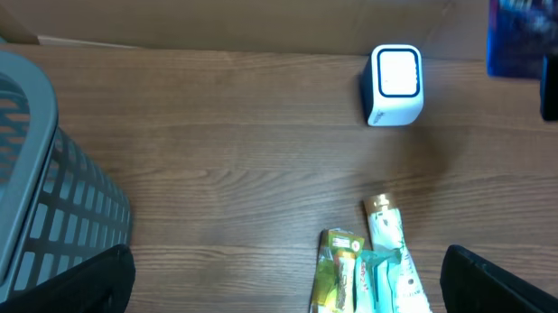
Please report the distance between the lens and point (545, 58). I need it in cm. Use a full sentence.
Answer:
Judging by eye, point (545, 58) is 24.0 cm from the camera.
If I'm looking through this camera, how far away is point (344, 231) (cm)? Use a full sentence.
Answer:
In camera coordinates, point (344, 231) has a depth of 44.6 cm.
Check which of point (500, 121) and point (200, 233) is farther from the camera. Use a full sentence.
Answer:
Of point (500, 121) and point (200, 233), the camera is farther from point (500, 121).
From where this photo was taken, how far away is point (3, 212) (cm)? Use a full sentence.
Answer:
Judging by eye, point (3, 212) is 18.5 cm from the camera.
From this vantage point, how far off is point (187, 12) (cm)? Use a full sentence.
Answer:
Point (187, 12) appears at a camera distance of 52.8 cm.
What depth does the camera see point (362, 76) at (cm)? Use a full sentence.
Answer:
Relative to the camera, point (362, 76) sits at a depth of 56.1 cm.
